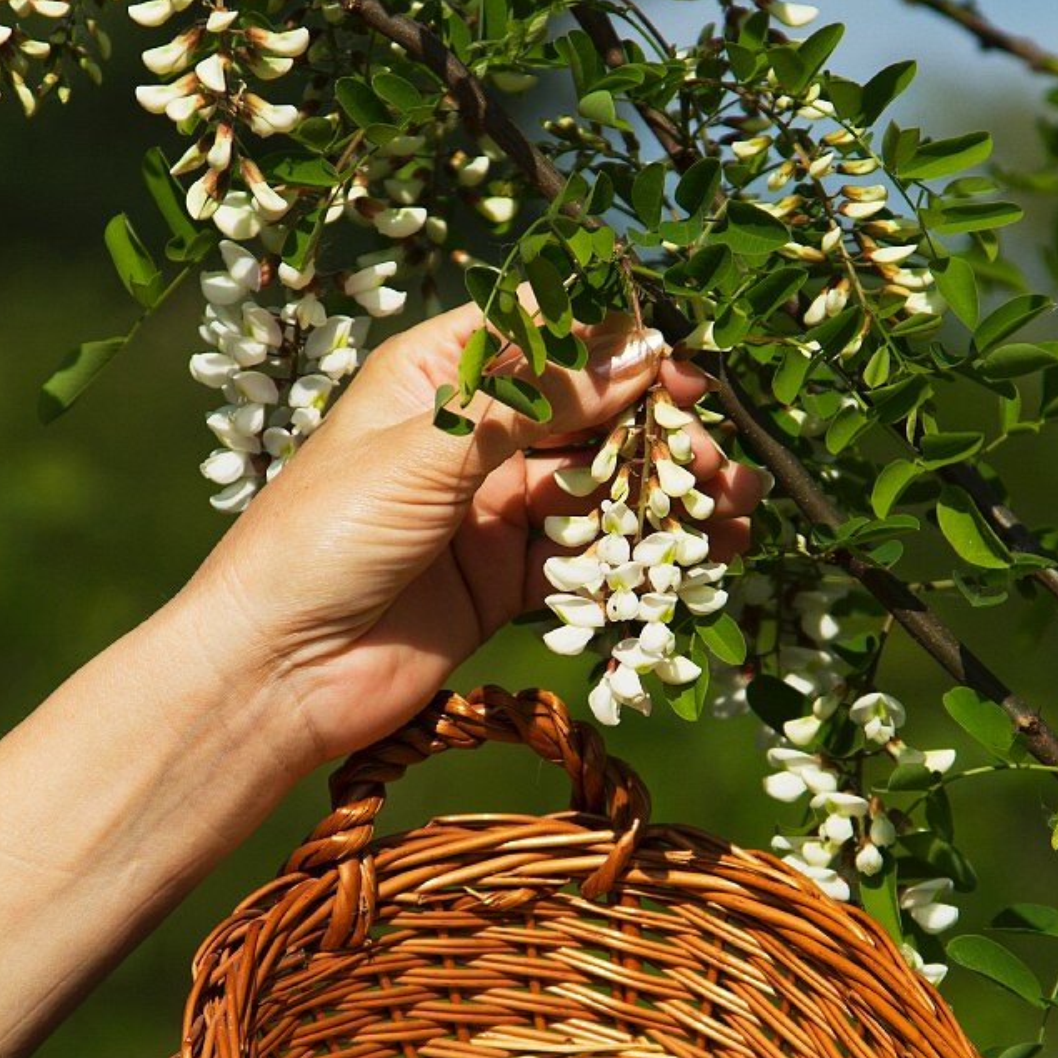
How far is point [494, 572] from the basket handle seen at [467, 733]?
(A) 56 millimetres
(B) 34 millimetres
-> (A) 56 millimetres
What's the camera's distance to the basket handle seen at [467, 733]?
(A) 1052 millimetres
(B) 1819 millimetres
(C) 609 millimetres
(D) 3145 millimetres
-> (C) 609 millimetres
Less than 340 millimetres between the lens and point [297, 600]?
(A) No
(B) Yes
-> (A) No
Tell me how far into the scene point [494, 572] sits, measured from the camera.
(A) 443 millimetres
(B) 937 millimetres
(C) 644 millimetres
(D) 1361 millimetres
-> (C) 644 millimetres
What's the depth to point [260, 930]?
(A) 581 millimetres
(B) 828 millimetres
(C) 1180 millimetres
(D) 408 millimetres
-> (A) 581 millimetres
